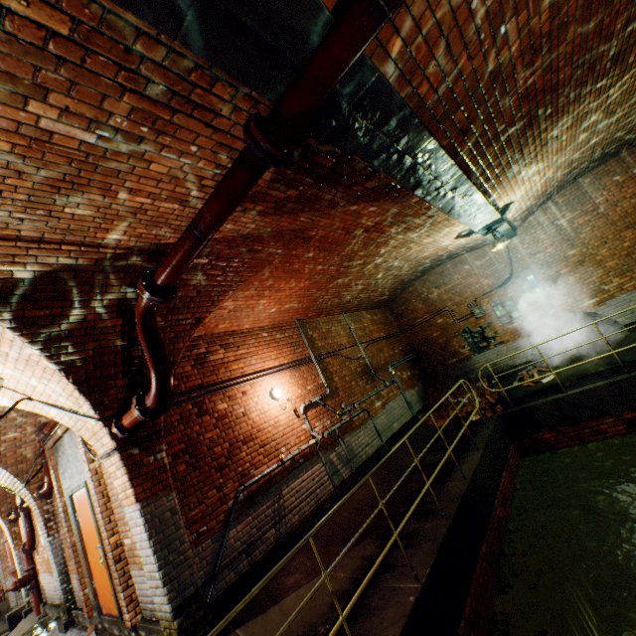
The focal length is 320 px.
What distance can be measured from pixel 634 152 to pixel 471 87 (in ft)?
28.1

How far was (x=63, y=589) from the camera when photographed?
679 cm

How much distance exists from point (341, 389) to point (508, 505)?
423 centimetres

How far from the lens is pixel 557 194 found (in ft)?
30.3

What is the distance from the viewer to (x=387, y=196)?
4.39 meters

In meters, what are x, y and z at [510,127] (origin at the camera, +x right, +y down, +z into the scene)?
(2.63, -2.61, 4.36)

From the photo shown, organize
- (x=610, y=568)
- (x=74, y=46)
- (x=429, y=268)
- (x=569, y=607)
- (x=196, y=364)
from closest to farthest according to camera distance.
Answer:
(x=74, y=46), (x=196, y=364), (x=569, y=607), (x=610, y=568), (x=429, y=268)

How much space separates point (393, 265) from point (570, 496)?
7.22 m

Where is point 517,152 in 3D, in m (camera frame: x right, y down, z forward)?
(3.24, -2.69, 5.17)

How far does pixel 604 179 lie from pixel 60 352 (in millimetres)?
12497

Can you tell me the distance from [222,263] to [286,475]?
4.01 meters

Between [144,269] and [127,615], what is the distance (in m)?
5.04

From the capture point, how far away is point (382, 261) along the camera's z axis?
26.1ft

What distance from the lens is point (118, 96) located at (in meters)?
1.91

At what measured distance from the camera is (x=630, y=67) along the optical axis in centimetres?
463

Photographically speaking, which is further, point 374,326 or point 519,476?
point 374,326

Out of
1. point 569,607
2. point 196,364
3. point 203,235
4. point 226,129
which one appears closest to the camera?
point 226,129

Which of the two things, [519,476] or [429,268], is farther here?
[429,268]

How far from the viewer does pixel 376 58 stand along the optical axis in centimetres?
229

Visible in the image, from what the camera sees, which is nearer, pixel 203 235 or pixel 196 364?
pixel 203 235

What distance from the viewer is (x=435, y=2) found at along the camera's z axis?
7.32ft

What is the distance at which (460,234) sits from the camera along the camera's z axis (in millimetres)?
7777

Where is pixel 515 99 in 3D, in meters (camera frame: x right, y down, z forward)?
(2.40, -2.65, 3.86)
